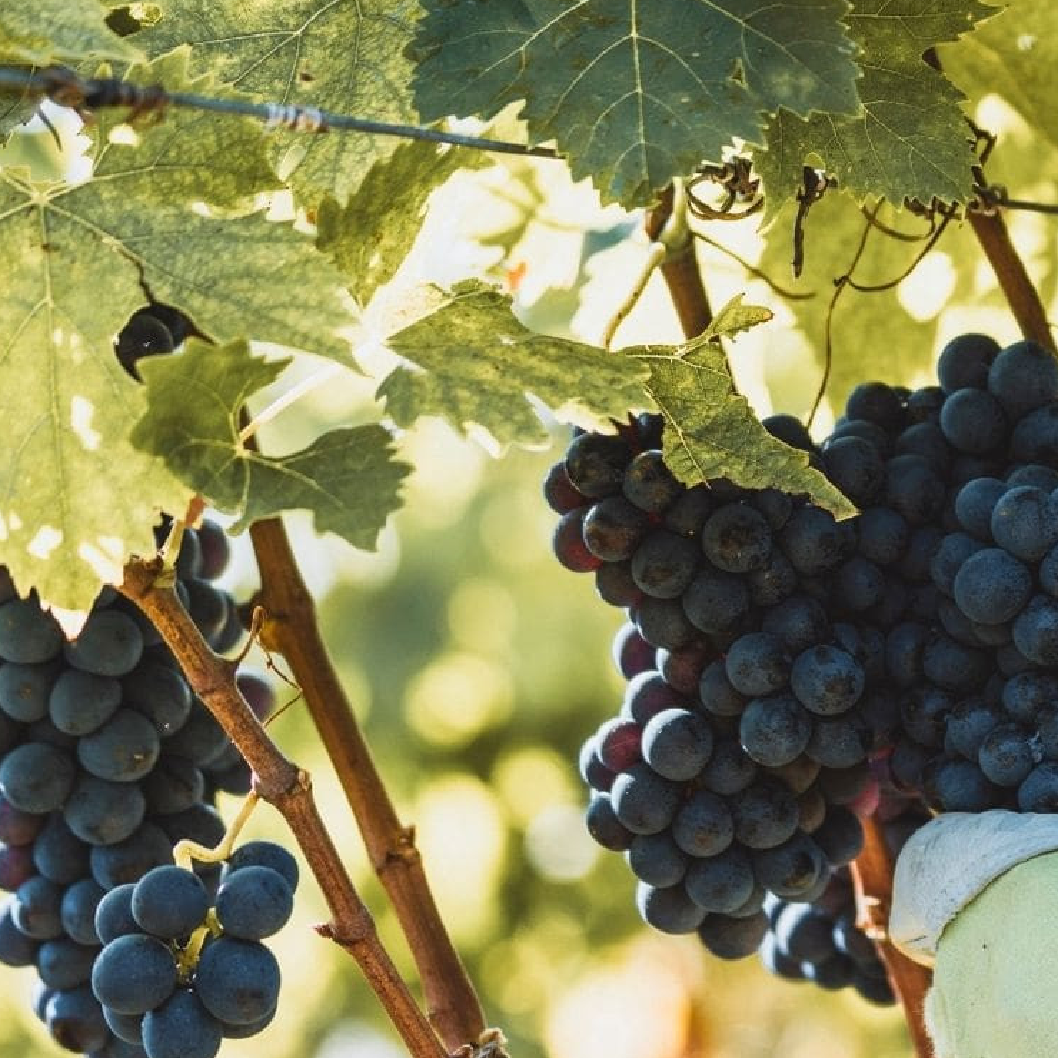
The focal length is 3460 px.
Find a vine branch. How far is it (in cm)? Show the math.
Pixel: (363, 782)
Edges: (253, 528), (469, 1042)
Size in the image = sqrt((469 - 253)^2 + (1042 - 528)^2) = 558 px
Physical size: about 13.9 cm
Depth = focal length * physical size / size in the image = 3460 * 13.9 / 558 = 86.2 cm
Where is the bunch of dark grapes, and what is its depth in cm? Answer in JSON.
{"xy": [874, 651], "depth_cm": 81.9}
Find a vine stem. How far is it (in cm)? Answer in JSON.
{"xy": [366, 950], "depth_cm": 77.2}
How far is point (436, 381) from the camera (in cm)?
74.5
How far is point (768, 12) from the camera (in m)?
0.778
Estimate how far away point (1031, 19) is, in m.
0.959
